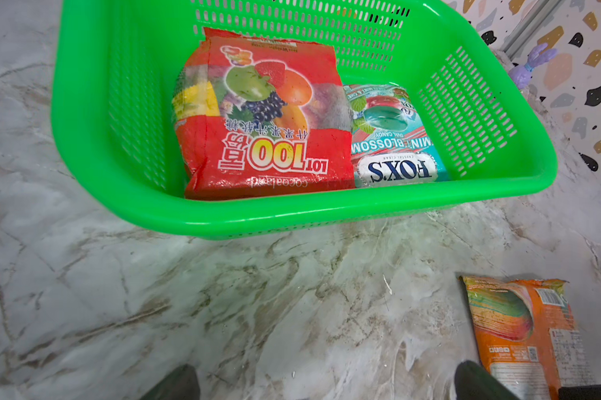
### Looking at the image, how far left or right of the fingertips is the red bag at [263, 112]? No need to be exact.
Left 5 centimeters.

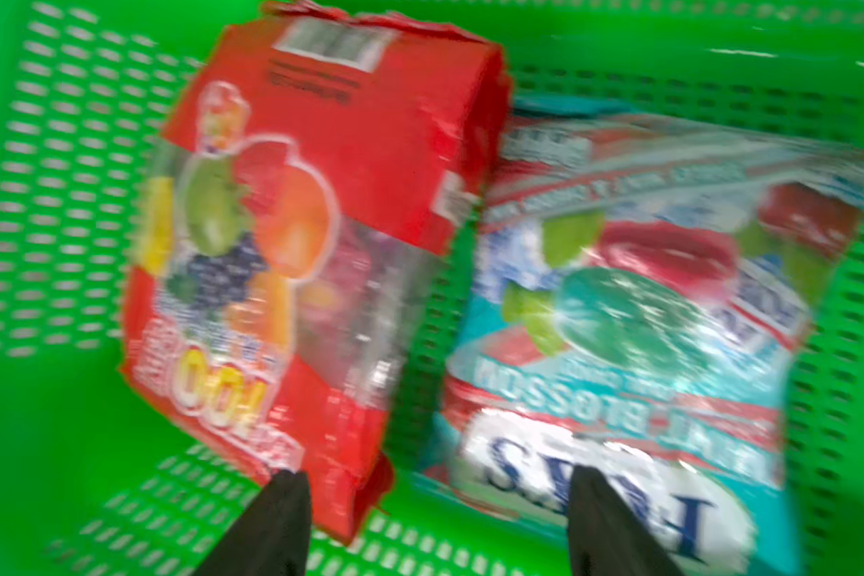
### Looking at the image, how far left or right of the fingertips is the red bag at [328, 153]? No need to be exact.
Left 4 centimeters.

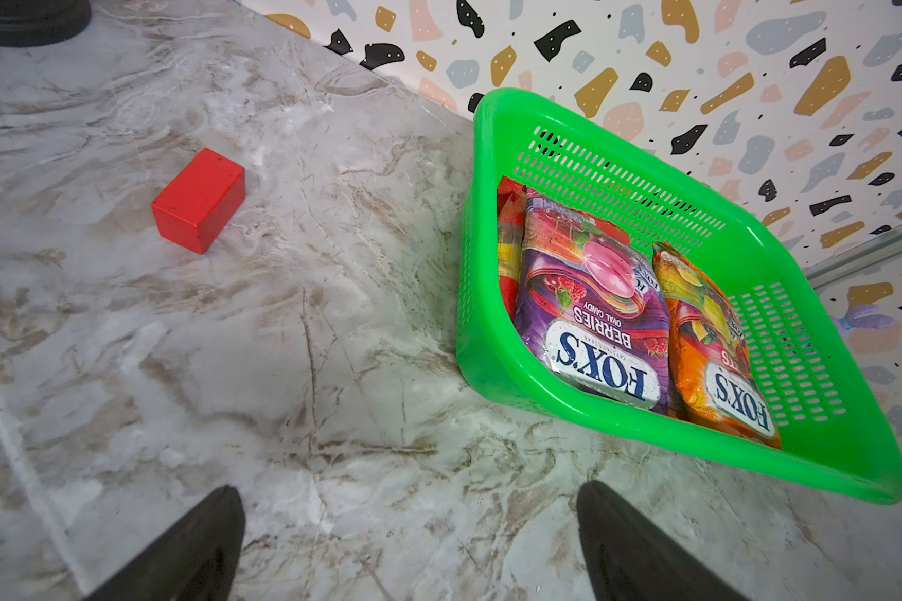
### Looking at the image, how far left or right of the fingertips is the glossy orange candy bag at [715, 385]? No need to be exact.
Right 22 centimeters.

